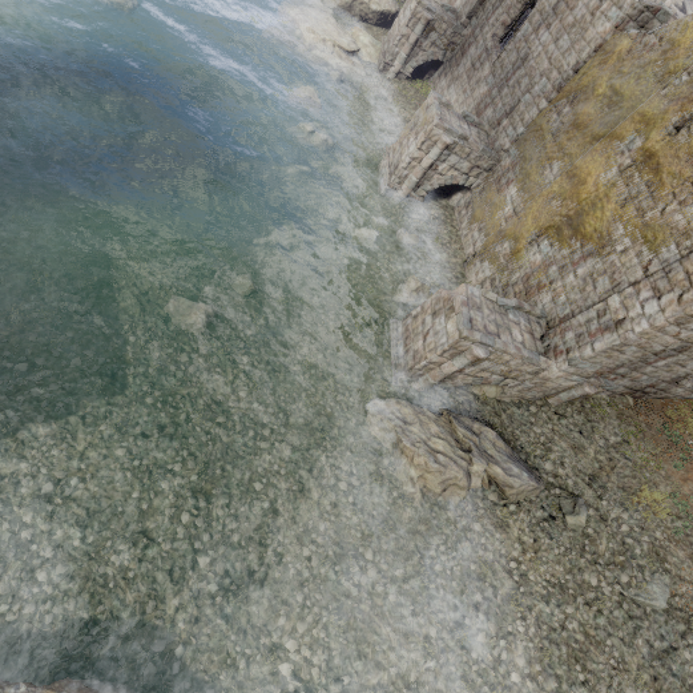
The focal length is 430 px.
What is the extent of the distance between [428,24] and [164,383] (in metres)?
22.3

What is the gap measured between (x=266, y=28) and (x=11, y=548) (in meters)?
24.6

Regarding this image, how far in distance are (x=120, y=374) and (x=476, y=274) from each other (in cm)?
1287

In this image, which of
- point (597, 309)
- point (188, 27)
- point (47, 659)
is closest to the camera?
point (47, 659)

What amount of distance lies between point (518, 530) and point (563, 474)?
2518 millimetres

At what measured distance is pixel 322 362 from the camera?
13001 mm

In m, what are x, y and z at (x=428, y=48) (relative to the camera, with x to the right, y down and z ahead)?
(4.29, -15.69, 22.72)

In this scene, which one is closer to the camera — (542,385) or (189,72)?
(542,385)

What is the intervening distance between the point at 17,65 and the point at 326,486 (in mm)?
17104

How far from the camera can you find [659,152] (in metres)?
11.7

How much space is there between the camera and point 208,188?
15.3m

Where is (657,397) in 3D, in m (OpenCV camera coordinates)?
(10.56, 1.73, 14.94)

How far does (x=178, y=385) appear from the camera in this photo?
35.5 feet

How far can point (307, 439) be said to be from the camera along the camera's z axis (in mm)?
11460

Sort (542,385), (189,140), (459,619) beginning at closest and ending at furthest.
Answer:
(459,619), (542,385), (189,140)

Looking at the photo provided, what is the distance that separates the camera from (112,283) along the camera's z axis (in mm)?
11576

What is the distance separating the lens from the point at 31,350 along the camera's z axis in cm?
961

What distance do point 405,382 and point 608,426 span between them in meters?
6.98

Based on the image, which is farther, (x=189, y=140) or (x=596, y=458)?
(x=189, y=140)

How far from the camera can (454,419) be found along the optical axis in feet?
40.8

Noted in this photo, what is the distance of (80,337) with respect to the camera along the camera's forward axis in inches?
408

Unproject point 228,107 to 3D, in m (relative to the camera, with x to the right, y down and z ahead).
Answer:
(-5.11, -10.25, 18.09)

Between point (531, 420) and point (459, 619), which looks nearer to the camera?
point (459, 619)
